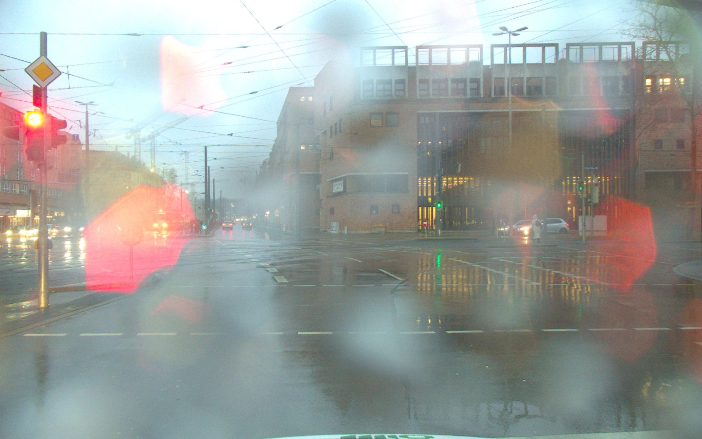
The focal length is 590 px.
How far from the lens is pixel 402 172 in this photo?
6663 centimetres

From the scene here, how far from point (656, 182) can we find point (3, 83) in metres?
81.0

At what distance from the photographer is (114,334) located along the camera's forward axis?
25.0 feet

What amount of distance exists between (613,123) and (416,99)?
81.9 feet

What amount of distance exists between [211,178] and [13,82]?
47.4 m

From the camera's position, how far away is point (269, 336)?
25.5 feet

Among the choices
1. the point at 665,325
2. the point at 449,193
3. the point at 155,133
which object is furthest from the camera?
the point at 449,193

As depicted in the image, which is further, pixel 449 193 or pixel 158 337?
pixel 449 193

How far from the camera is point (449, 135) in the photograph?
214ft

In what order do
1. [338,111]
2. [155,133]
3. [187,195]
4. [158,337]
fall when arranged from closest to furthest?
1. [158,337]
2. [155,133]
3. [187,195]
4. [338,111]

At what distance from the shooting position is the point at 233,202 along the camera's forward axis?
57.3 meters

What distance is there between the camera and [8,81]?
10.0 meters

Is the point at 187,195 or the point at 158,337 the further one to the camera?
the point at 187,195

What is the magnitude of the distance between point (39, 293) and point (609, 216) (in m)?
40.2

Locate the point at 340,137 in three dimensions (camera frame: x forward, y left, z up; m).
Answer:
(71.40, 2.01, 9.02)

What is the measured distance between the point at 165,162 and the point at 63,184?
1.80 metres

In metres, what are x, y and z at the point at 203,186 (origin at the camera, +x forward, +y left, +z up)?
(56.69, 14.76, 2.71)

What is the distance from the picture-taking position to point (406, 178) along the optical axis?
68.5 m

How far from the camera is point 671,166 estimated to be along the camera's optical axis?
6537 cm

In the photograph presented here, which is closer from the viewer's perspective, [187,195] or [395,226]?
[187,195]

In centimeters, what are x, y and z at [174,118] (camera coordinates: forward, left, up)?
(1113, 344, 175)

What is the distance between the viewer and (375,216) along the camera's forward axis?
219 ft

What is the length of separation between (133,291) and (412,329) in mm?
7151
